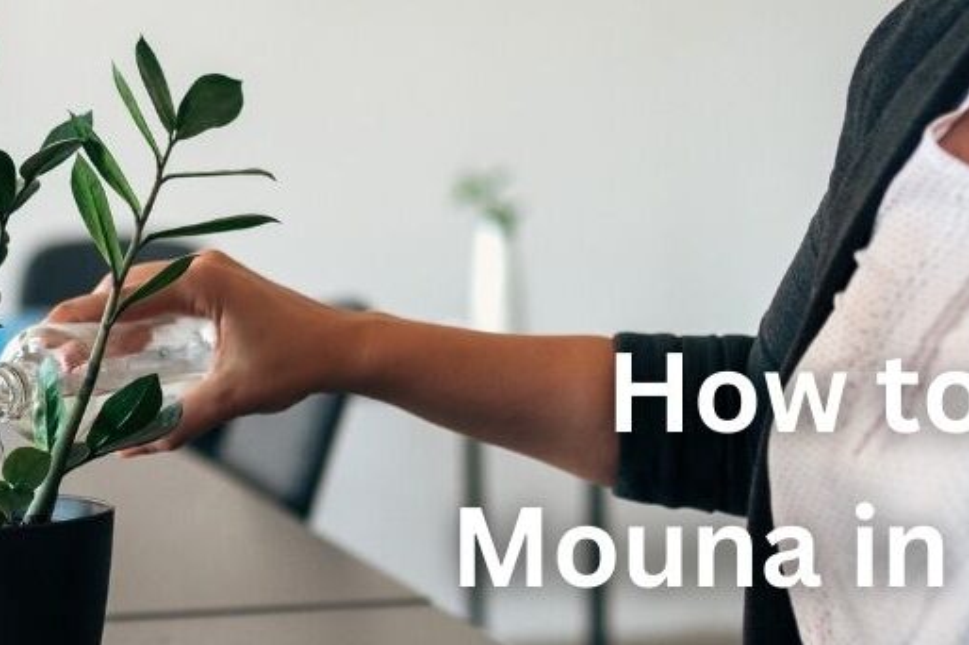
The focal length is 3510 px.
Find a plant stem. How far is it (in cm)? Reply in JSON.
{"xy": [97, 347], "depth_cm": 150.3}
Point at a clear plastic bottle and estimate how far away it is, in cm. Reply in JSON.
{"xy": [72, 355], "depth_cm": 158.0}
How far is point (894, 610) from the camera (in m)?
1.527
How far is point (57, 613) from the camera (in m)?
1.475
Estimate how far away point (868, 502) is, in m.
1.557
